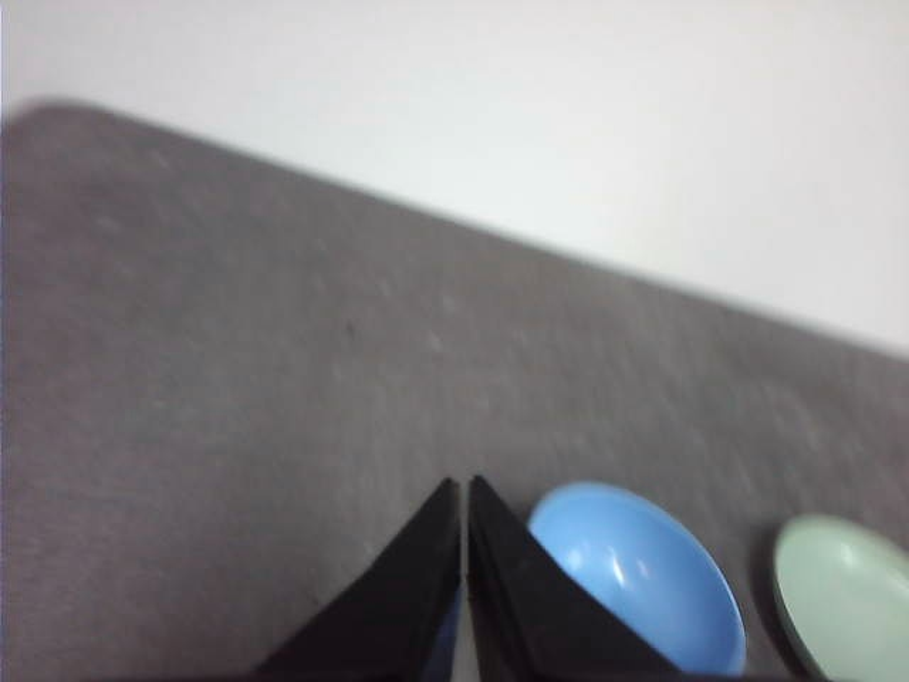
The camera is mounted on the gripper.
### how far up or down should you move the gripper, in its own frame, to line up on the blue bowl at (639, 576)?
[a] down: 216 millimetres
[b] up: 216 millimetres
[a] down: 216 millimetres

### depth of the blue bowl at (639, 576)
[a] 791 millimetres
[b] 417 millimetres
[b] 417 millimetres

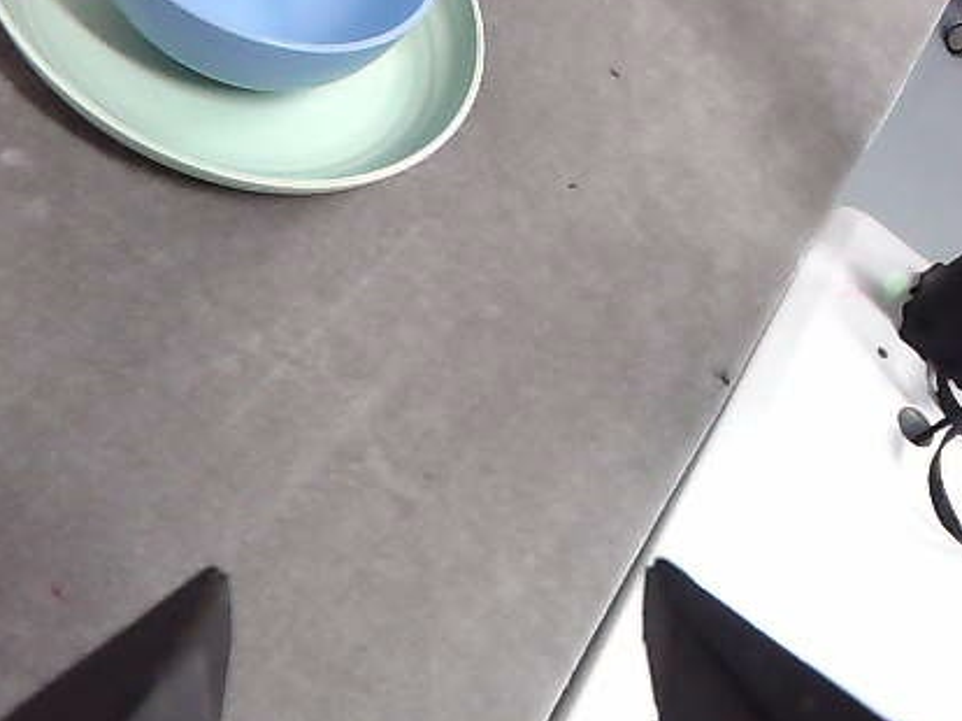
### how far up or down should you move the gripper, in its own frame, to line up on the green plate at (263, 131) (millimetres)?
Up: 4 millimetres

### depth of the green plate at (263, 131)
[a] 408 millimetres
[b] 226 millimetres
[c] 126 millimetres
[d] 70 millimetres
[a] 408 millimetres

